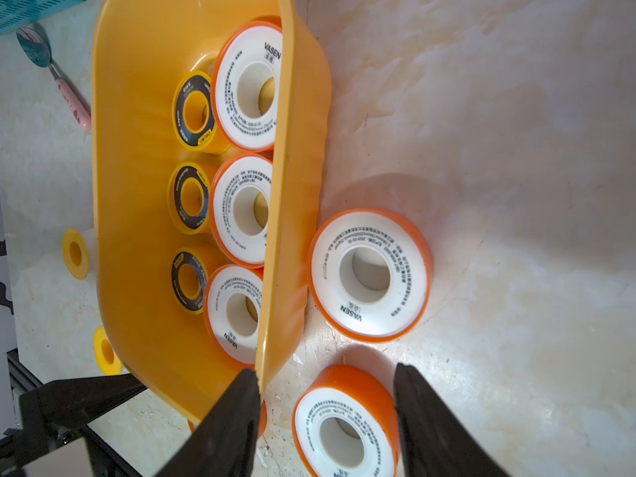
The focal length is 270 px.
How much up-down offset separates the orange sealing tape roll at (x=241, y=184) from the TCP's approach line in the tool frame? Round it.
up 3 cm
Relative to my fingertips, how far to the side is the orange sealing tape roll at (x=241, y=184)? Round it.
left 6 cm
Vertically, in the tool's frame, how far is it from the tool tip's line to the yellow tape spool at (x=194, y=120)? Round it.
up 7 cm
What's the depth of the yellow tape spool at (x=194, y=120) in this frame? Round it.
around 22 cm
does the gripper need to shift left to line up with the yellow tape spool at (x=194, y=120)
yes
Robot, how far forward along the approach axis is the orange sealing tape roll at (x=241, y=184) from your fingertips? Round it.
around 12 cm
